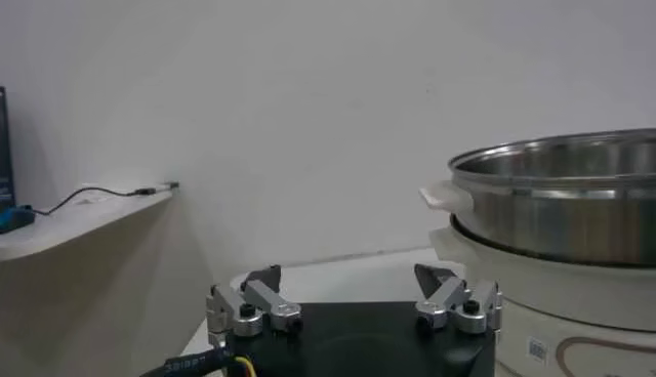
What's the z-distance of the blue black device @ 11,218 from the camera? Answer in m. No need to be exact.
0.50
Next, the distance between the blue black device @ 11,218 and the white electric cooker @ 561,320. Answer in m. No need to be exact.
0.72
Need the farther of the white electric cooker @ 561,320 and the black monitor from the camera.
black monitor
